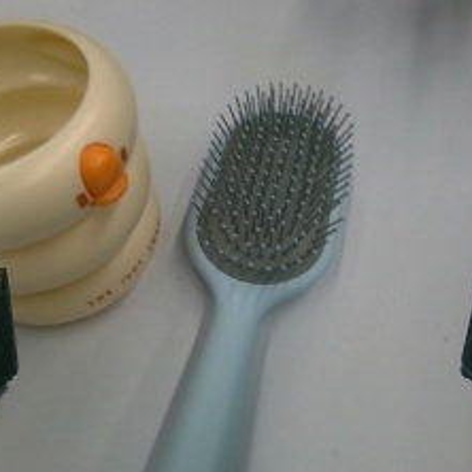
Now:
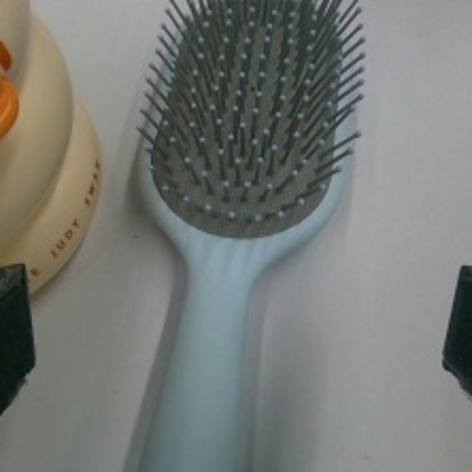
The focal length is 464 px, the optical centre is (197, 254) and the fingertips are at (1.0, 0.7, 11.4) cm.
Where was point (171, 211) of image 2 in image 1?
[207, 260]
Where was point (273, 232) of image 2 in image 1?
[279, 281]
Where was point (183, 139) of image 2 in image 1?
[222, 211]
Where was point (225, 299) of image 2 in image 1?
[239, 328]
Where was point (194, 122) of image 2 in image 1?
[230, 200]
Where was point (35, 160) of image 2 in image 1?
[124, 217]
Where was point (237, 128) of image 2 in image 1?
[259, 207]
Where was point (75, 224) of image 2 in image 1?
[140, 262]
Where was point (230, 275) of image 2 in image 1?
[245, 309]
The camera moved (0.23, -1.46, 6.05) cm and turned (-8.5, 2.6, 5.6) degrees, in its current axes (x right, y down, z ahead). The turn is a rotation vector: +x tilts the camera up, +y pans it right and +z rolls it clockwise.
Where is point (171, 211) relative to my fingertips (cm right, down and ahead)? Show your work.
Same point in image 1: (207, 260)
Lens distortion: small
Corrected for the turn = (207, 260) rotated by (8.5, -2.6, -5.6) degrees = (183, 191)
Disparity in y = 191 − 211 = -20 px
Pixels from centre = 191 − 254 = -63 px
Depth = (focal length × move down − pixels from centre × move ahead) / disparity = (464 × (-1.46) − (-63) × 6.05) / (-20) = (-677.44 − (-381.15)) / (-20) = -296.29 / (-20) = 14.8 cm
Right of the camera = (x − centre x) × depth / focal length = (171 − 197) × 14.8 / 464 = -0.8 cm
Down from the camera = (y − centre y) × depth / focal length = (211 − 254) × 14.8 / 464 = -1.4 cm
Offset = (right, down, depth) − fingertips = (-0.8, -1.4, 14.8) − (1.0, 0.7, 11.4) = (-1.8, -2.1, 3.4) cm
Between the fingers? no
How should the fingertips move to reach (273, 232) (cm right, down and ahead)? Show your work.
Same point in image 1: (279, 281)
Lens distortion: small
Corrected for the turn = (279, 281) rotated by (8.5, -2.6, -5.6) degrees = (257, 205)
Disparity in y = 205 − 232 = -27 px
Pixels from centre = 205 − 254 = -49 px
Depth = (focal length × move down − pixels from centre × move ahead) / disparity = (464 × (-1.46) − (-49) × 6.05) / (-27) = (-677.44 − (-296.45)) / (-27) = -380.99 / (-27) = 14.1 cm
Right of the camera = (x − centre x) × depth / focal length = (273 − 197) × 14.1 / 464 = 2.3 cm
Down from the camera = (y − centre y) × depth / focal length = (232 − 254) × 14.1 / 464 = -0.7 cm
Offset = (right, down, depth) − fingertips = (2.3, -0.7, 14.1) − (1.0, 0.7, 11.4) = (1.3, -1.4, 2.7) cm
Between the fingers? no
